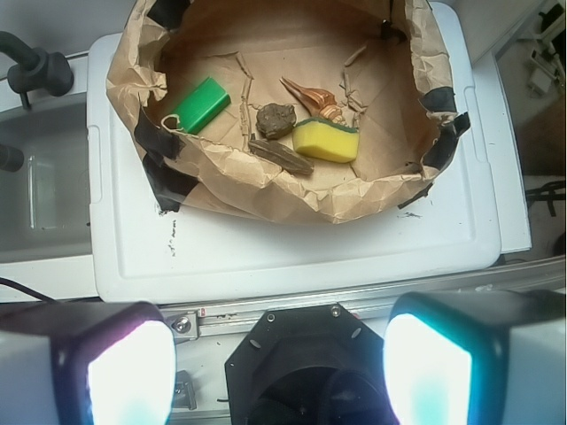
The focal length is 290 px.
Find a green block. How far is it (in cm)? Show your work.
Pixel: (202, 104)
Edges: (188, 96), (212, 119)
Size in the image = √((212 - 188)² + (119 - 96)²) = 33 px
Actual size ≈ 3.4 cm
Depth = focal length × actual size / size in the image = 290 × 3.4 / 33 = 29.9 cm
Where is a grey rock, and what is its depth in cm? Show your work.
Pixel: (275, 119)
Edges: (256, 121), (296, 121)
Size in the image = 296 - 256 = 40 px
Actual size ≈ 3.8 cm
Depth = focal length × actual size / size in the image = 290 × 3.8 / 40 = 27.6 cm
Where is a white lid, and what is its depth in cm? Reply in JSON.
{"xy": [291, 249], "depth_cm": 28.8}
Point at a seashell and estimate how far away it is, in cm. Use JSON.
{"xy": [312, 96], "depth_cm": 27.4}
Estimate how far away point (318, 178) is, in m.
0.290
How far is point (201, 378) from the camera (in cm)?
28.0
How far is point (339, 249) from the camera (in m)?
0.287
